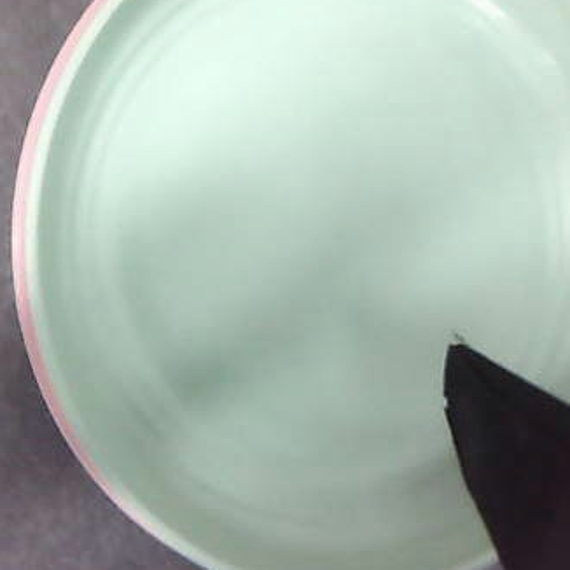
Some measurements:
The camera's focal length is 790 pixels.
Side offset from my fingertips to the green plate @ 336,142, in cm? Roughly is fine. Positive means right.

5

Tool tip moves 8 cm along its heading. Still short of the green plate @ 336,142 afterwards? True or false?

True.

